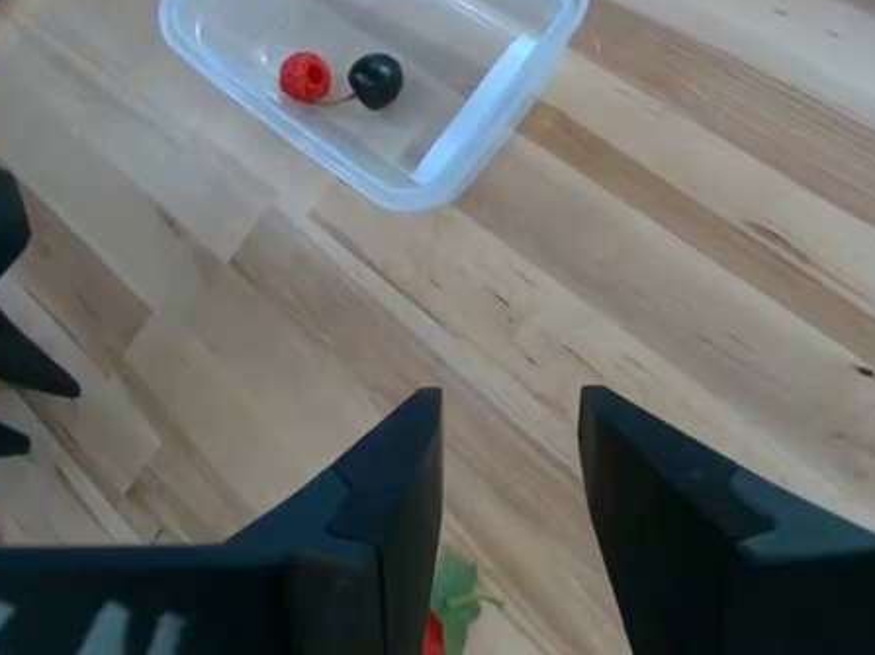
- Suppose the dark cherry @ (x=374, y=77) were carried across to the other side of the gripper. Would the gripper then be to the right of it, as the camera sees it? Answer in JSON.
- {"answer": "no"}
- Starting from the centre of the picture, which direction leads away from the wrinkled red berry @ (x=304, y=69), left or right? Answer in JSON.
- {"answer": "right"}
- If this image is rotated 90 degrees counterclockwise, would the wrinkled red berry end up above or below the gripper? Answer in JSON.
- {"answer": "below"}
